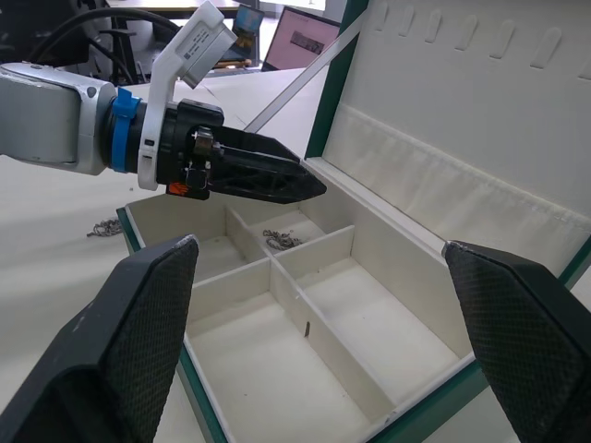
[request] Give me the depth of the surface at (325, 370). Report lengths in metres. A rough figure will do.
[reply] Around 0.23 m
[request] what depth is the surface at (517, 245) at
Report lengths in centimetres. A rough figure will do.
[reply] Around 21 cm
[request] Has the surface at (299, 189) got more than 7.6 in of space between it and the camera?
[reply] Yes
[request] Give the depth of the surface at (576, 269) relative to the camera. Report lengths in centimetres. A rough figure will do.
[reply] Around 18 cm
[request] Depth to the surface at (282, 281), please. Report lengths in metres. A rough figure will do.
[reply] Around 0.25 m
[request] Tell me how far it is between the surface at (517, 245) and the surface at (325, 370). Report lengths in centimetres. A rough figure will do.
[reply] Around 14 cm
